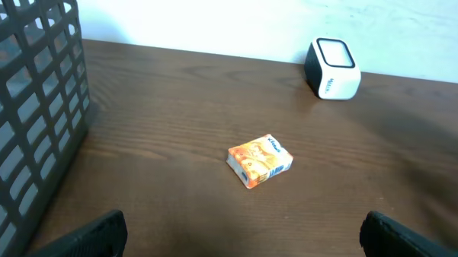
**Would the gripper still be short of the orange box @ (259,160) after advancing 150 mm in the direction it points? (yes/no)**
Yes

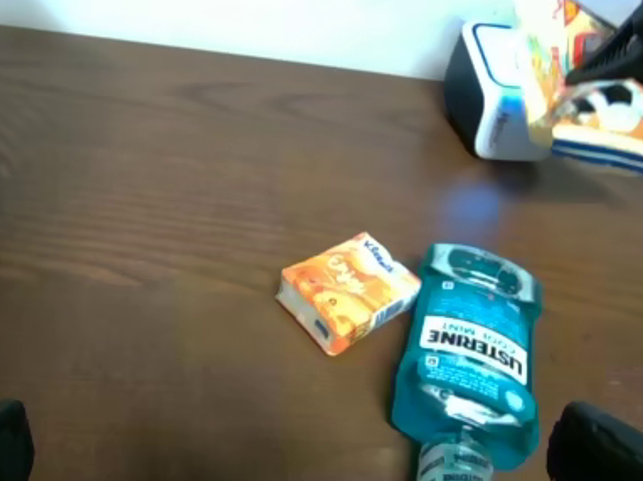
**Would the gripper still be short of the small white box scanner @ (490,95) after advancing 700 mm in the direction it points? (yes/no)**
No

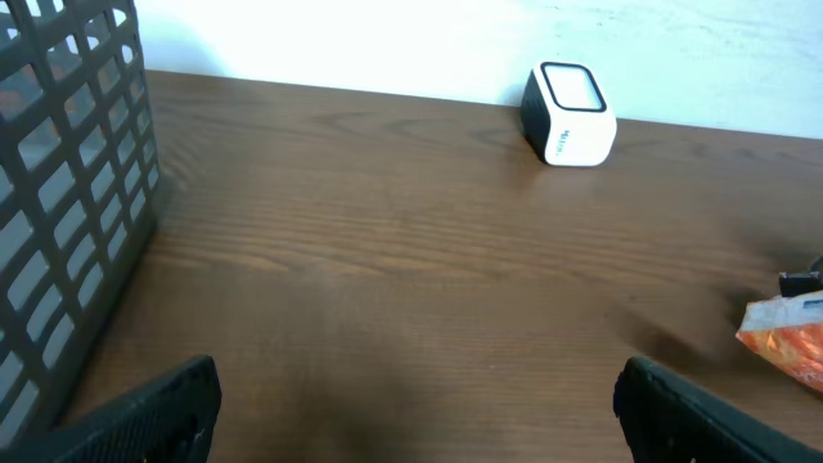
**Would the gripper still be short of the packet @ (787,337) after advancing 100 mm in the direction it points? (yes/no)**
Yes

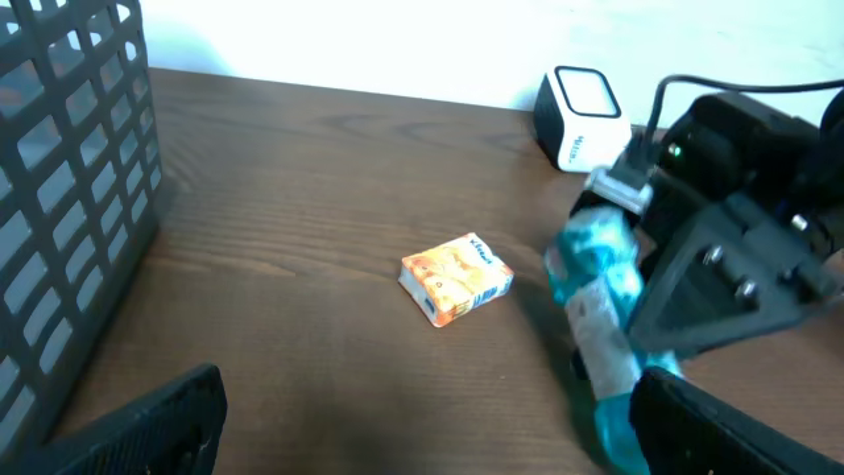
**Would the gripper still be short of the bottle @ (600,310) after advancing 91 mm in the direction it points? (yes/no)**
Yes

